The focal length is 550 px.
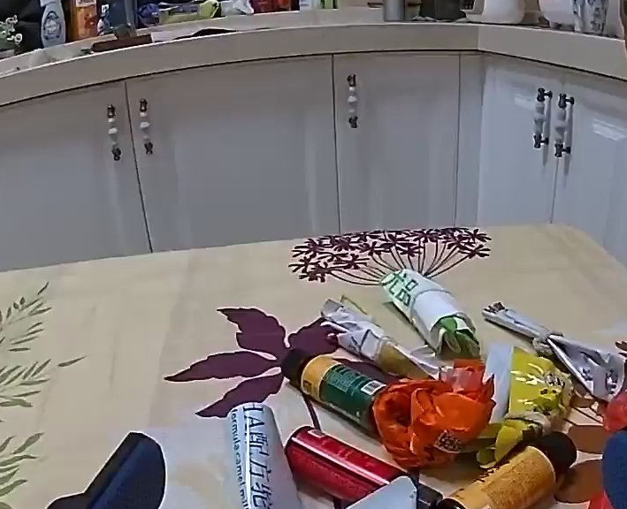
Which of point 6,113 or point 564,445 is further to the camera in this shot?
point 6,113

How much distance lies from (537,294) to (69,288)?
1.246ft

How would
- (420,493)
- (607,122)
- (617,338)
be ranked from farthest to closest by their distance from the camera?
(607,122)
(617,338)
(420,493)

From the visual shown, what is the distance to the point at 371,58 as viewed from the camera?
1.122 m

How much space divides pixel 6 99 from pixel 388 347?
1.051 metres

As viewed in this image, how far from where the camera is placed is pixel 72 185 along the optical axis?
1101 mm

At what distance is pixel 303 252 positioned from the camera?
1.508 feet

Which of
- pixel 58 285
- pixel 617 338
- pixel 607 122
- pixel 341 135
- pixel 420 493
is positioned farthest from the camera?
pixel 341 135

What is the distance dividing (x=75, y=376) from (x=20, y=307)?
0.455 feet

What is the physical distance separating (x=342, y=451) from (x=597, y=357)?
153 millimetres

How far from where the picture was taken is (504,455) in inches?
8.42

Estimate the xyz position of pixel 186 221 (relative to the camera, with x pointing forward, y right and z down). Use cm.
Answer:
(119.3, -28.6, -7.5)

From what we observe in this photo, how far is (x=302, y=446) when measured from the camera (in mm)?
229

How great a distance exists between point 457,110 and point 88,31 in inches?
44.03

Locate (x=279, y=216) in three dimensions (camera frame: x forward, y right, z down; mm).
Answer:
(1235, -77, -86)

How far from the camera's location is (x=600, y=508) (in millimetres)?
178

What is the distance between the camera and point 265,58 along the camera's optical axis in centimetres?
108.1

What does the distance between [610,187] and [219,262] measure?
0.672 m

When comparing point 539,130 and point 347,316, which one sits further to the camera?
point 539,130

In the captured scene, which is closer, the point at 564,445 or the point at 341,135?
the point at 564,445

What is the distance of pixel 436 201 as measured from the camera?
1298mm

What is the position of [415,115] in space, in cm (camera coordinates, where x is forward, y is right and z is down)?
(119.3, 22.6, -31.9)

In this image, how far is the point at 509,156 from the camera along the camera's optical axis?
1123 mm
